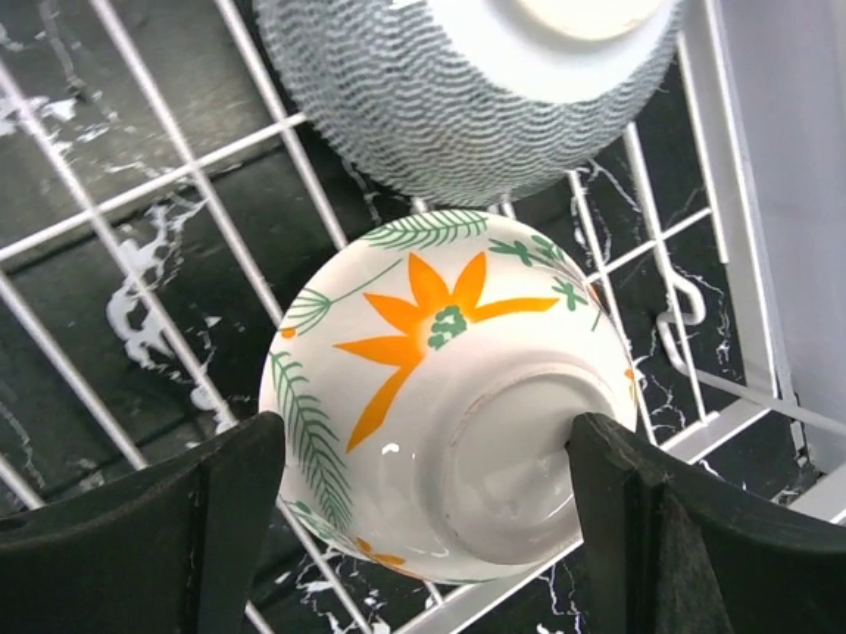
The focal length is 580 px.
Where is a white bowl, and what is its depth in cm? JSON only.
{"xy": [433, 367], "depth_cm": 13.4}
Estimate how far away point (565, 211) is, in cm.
24.0
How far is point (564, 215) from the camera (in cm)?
24.1
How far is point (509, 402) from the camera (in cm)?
13.5
